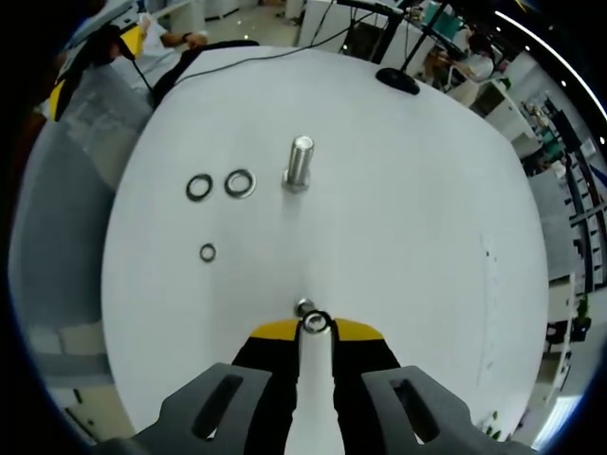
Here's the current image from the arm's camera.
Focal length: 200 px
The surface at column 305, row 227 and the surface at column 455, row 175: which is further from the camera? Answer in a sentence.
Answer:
The surface at column 455, row 175 is further.
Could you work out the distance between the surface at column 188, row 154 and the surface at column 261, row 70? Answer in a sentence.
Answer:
My estimate is 22.1 cm.
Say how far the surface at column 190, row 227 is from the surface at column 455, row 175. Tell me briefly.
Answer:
Around 40.6 cm.
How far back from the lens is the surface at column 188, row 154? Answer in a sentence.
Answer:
It's about 20.6 cm away.
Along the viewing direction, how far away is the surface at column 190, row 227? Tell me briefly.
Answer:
Close to 18.4 cm.
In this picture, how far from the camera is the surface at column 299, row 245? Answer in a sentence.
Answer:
It's 19.9 cm away.
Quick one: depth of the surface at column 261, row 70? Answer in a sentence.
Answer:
The surface at column 261, row 70 sits about 27.5 cm away.
